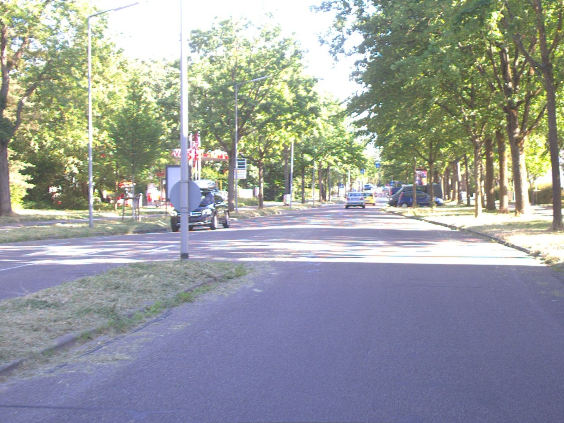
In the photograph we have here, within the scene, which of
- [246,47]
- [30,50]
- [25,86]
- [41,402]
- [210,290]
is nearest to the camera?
[41,402]

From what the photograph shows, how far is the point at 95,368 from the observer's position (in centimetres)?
1013

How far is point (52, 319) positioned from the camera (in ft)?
41.6

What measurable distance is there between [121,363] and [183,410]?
223 centimetres

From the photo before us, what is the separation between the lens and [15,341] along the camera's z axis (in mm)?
10936

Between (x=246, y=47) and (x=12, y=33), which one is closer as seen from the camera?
(x=12, y=33)

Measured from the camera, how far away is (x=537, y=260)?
25462mm

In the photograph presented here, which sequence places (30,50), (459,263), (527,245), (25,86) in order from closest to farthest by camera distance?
(459,263) < (527,245) < (30,50) < (25,86)

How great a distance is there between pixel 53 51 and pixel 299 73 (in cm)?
2130

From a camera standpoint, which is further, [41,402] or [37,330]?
[37,330]

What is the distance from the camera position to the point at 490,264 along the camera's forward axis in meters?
24.2

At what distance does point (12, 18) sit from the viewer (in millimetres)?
52699

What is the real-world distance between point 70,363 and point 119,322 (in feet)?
8.08

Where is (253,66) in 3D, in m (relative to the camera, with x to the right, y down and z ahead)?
(-1.82, -9.27, 77.59)

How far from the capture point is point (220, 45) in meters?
77.0

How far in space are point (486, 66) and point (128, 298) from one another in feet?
139

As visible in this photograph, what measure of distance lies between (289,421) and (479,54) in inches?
1741

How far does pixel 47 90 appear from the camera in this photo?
59338 mm

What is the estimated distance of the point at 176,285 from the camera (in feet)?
56.6

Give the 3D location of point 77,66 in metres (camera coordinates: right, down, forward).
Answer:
(-9.35, -6.57, 55.13)

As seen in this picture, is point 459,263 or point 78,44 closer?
point 459,263

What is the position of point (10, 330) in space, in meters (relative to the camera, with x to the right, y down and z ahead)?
(-2.61, 1.14, 11.63)

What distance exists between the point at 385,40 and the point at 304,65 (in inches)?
1069
